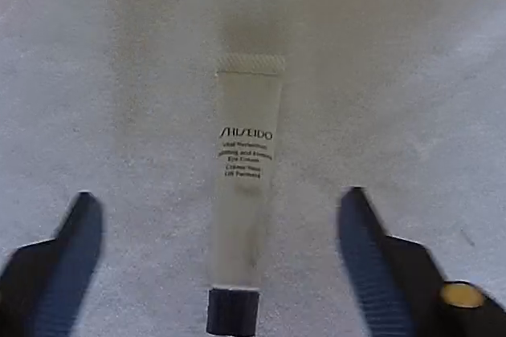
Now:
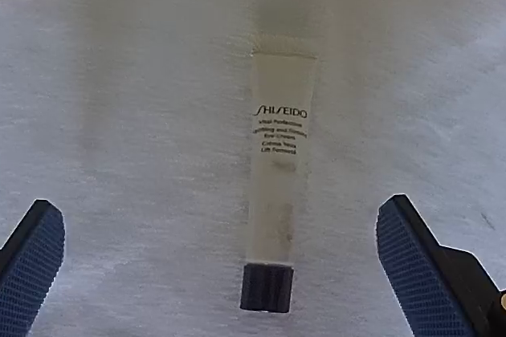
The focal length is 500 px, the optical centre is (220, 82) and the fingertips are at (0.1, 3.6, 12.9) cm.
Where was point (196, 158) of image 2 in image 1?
[165, 182]
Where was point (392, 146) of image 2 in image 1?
[367, 163]
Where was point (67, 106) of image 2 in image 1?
[42, 131]
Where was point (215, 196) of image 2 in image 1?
[185, 220]
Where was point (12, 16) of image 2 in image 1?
out of view
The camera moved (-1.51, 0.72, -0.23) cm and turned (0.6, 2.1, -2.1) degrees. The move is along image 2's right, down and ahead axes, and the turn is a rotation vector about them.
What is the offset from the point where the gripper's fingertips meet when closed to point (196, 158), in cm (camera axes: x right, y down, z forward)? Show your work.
In image 1: (165, 182)
Lens distortion: small
Corrected for the turn = (165, 182) rotated by (-0.6, -2.1, 2.1) degrees = (142, 186)
Parallax in x = 142 - 196 = -54 px
Pixels from centre = 142 - 220 = -78 px
Depth = (focal length · move right - pixels from centre · move ahead) / parallax = (500 · (-1.51) - (-78) · (-0.23)) / (-54) = (-755 - 17.94) / (-54) = -772.94 / (-54) = 14.3 cm
Right of the camera = (x - centre x) · depth / focal length = (196 - 220) · 14.3 / 500 = -0.7 cm
Down from the camera = (y - centre y) · depth / focal length = (158 - 82) · 14.3 / 500 = 2.2 cm
From the fingertips = (right, down, depth) - fingertips = (-0.7, 2.2, 14.3) - (0.1, 3.6, 12.9) = (-0.8, -1.4, 1.4) cm
Between the fingers? no
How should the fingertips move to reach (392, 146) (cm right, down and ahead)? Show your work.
In image 1: (367, 163)
Lens distortion: small
Corrected for the turn = (367, 163) rotated by (-0.6, -2.1, 2.1) degrees = (344, 173)
Parallax in x = 344 - 392 = -48 px
Pixels from centre = 344 - 220 = 124 px
Depth = (focal length · move right - pixels from centre · move ahead) / parallax = (500 · (-1.51) - 124 · (-0.23)) / (-48) = (-755 - (-28.52)) / (-48) = -726.48 / (-48) = 15.1 cm
Right of the camera ≈ 5.5 cm
Down from the camera ≈ 2.0 cm
From the fingertips = (right, down, depth) - fingertips = (5.5, 2.0, 15.1) - (0.1, 3.6, 12.9) = (5.4, -1.6, 2.2) cm
Between the fingers? no
